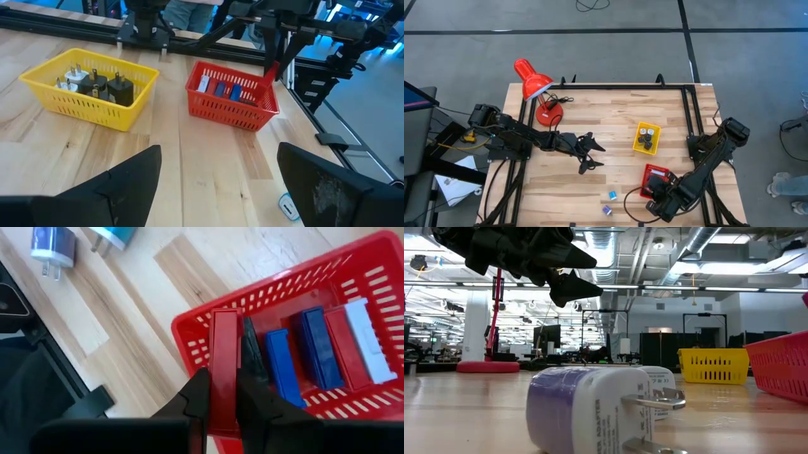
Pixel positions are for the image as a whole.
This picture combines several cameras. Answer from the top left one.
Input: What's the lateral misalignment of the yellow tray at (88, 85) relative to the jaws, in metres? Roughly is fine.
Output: That's 0.18 metres left.
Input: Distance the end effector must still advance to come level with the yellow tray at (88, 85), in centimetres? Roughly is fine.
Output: Still 20 centimetres.
